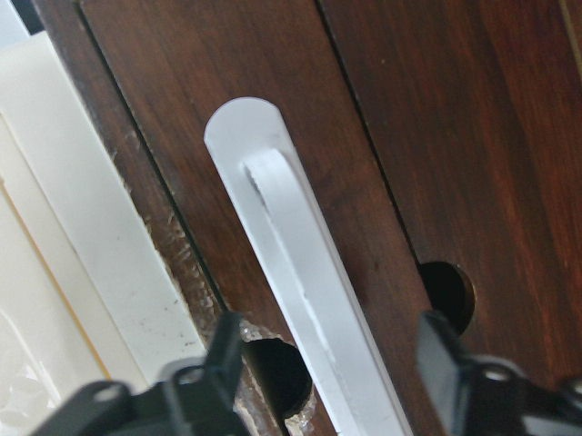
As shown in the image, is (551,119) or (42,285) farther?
(551,119)

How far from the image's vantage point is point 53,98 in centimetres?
15.4

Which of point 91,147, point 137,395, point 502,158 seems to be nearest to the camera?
point 137,395

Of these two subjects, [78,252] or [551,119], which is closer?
[78,252]

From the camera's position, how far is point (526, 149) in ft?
0.598

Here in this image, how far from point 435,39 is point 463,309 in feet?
0.377

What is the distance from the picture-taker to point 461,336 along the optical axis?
0.189m

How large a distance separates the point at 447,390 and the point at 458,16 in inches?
5.56

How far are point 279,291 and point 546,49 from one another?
15.0 cm

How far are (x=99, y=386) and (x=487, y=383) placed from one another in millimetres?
91

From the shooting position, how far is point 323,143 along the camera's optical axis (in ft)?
0.552

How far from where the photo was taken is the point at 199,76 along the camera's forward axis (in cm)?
15.7

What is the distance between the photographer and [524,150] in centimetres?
18.2

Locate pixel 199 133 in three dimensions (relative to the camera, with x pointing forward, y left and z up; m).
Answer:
(0.160, 0.037, 0.031)

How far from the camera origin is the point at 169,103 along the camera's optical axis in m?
0.157

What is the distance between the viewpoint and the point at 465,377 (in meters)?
0.103

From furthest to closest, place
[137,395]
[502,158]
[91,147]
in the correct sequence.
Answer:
1. [502,158]
2. [91,147]
3. [137,395]

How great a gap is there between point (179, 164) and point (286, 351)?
8.7 centimetres

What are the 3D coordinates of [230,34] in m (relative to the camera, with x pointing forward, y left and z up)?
(0.157, 0.025, 0.067)

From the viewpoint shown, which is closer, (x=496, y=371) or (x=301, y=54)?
(x=496, y=371)

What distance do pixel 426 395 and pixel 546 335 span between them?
0.063 m

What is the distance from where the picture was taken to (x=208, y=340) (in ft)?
0.551

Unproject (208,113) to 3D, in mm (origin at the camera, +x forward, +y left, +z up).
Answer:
(159, 34, 38)
